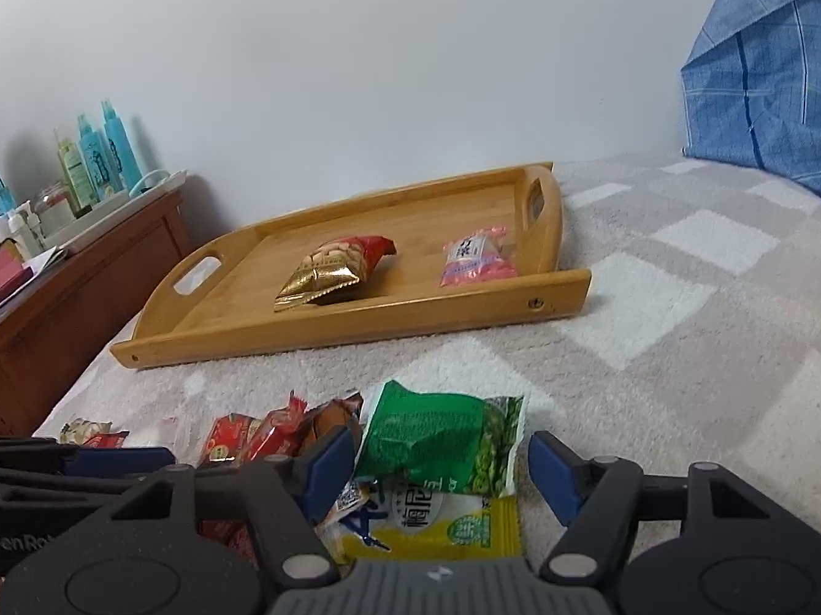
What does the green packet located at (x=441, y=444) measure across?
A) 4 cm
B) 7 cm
A
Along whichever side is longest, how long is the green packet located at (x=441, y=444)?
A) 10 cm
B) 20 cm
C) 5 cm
C
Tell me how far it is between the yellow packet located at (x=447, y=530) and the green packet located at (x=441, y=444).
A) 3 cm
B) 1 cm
A
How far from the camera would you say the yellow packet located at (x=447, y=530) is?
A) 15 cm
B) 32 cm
A
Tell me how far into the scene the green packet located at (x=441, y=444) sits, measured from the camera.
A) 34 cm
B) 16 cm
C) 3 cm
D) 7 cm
B
